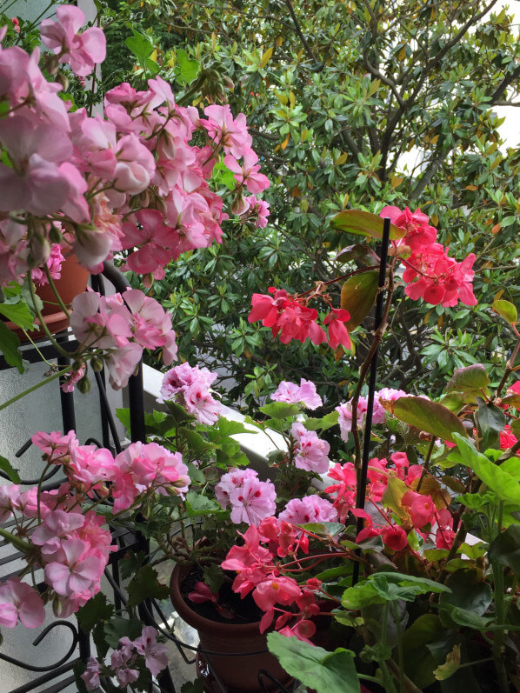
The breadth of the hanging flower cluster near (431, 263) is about 9.3 centimeters.
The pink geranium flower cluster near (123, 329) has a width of 9.5 centimeters.
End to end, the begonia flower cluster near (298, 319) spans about 13.0 centimeters.
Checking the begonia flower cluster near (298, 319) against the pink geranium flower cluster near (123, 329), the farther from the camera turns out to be the begonia flower cluster.
